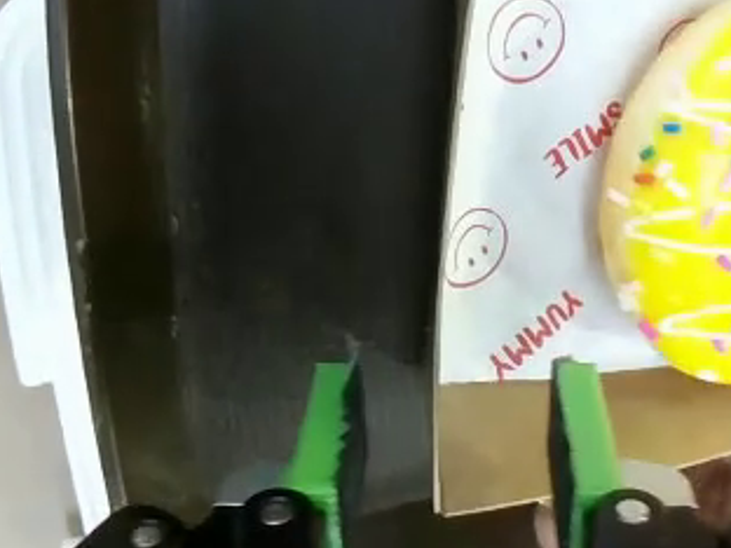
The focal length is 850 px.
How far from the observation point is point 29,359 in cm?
36.4

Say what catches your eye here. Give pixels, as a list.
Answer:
- cardboard box (544, 73)

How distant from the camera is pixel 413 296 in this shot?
0.208 m

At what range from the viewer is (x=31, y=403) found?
40.3 centimetres

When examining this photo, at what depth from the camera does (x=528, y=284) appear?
0.694ft

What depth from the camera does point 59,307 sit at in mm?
367

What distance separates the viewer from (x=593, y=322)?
0.714 feet

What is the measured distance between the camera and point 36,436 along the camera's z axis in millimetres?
411

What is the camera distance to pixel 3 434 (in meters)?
0.406
